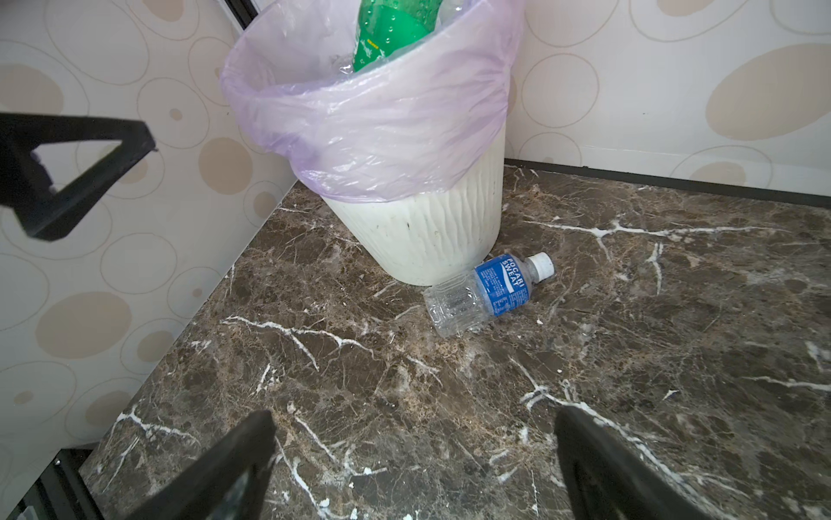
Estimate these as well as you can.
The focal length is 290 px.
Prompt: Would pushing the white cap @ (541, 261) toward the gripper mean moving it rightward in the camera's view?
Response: No.

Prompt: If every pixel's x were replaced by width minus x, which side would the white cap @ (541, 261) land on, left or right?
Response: Left.

